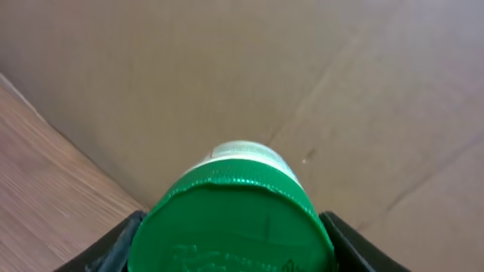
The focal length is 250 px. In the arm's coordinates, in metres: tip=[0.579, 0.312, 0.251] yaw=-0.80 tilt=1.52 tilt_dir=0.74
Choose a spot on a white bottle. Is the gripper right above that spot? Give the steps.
White bottle: at (236, 204)
Where the gripper would land: below the picture
Offset right in the picture ≈ -0.013 m
Offset up in the picture ≈ -0.015 m (as if seen from straight overhead; perspective puts the point's pixel above the landing spot)
Picture right, in the arm's axes = (cos(yaw), sin(yaw)) = (cos(-0.80), sin(-0.80)) = (0.697, -0.717)
Picture up, in the arm's axes = (-sin(yaw), cos(yaw)) = (0.717, 0.697)
Move = offset right * picture right + offset up * picture up = -0.013 * (0.697, -0.717) + (-0.015) * (0.717, 0.697) = (-0.020, -0.001) m
New position = tip + move = (0.579, 0.312) + (-0.020, -0.001) = (0.559, 0.311) m
Distance to move = sqrt((-0.020)^2 + (-0.001)^2) = 0.02002 m
Lined up (within 0.02 m)? 0.02002 >= 0.02, so no
